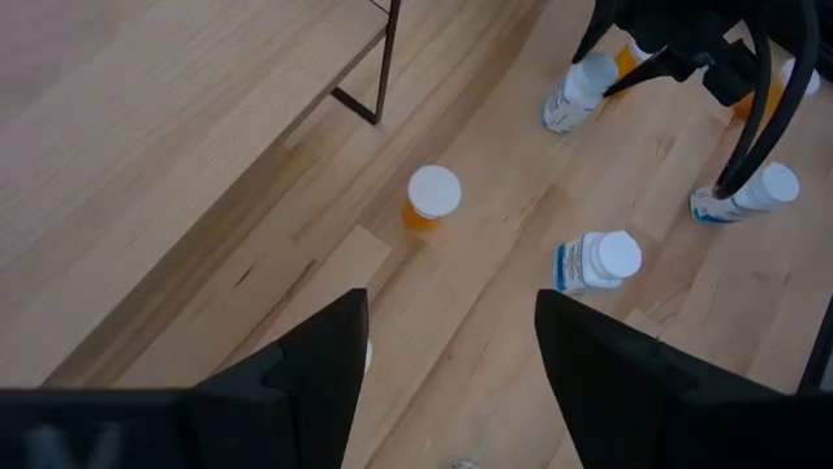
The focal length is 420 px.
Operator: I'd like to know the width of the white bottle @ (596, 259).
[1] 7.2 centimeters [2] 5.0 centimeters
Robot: [2]
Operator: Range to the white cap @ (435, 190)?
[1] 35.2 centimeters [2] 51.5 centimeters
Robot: [1]
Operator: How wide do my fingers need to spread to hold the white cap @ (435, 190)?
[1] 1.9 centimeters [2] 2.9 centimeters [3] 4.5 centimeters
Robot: [3]
